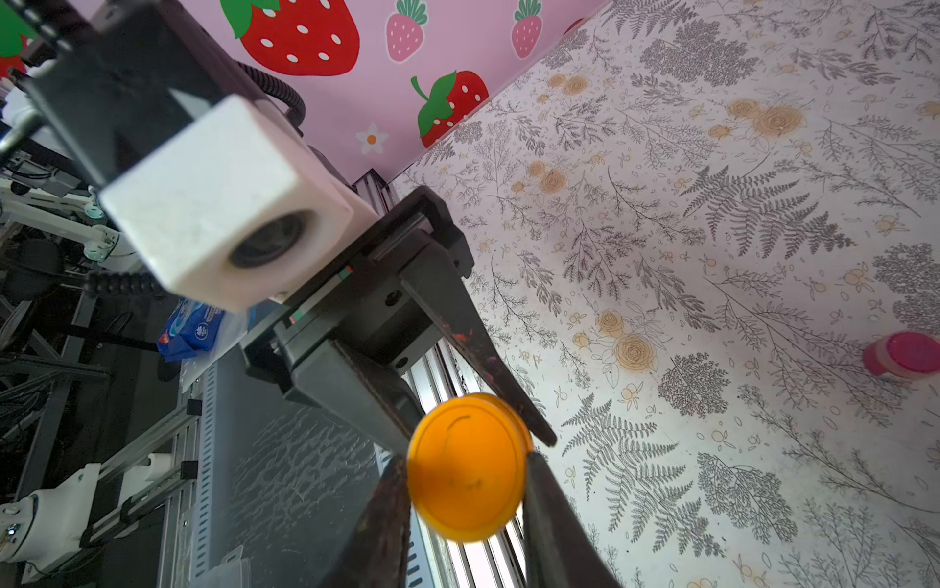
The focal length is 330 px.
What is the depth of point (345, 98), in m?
0.599
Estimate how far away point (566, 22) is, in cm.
64.8
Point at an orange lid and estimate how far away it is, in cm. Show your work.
Location: (471, 442)
Opposite edges: (408, 454), (524, 478)
Span in pixels = sqrt((524 - 408)**2 + (478 - 454)**2) = 118 px
True span ~ 3.2 cm
Depth = focal length * true span / span in pixels = 330 * 3.2 / 118 = 8.9 cm
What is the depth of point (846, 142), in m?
0.353
